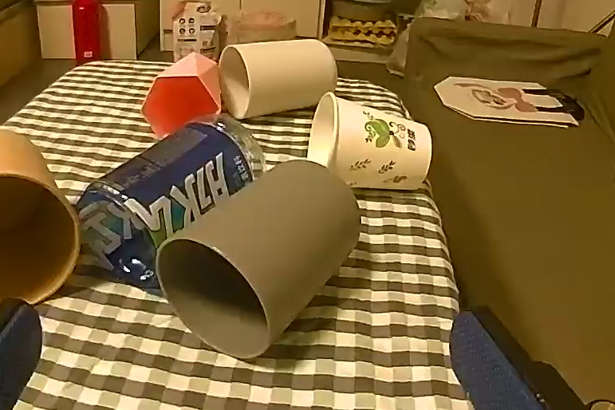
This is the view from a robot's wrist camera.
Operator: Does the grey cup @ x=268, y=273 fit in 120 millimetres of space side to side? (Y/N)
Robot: Y.
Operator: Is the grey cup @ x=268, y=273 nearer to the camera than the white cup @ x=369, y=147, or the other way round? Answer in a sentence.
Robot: The grey cup is nearer.
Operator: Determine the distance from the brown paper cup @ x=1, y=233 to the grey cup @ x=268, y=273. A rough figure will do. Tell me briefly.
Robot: Straight line: 201 millimetres.
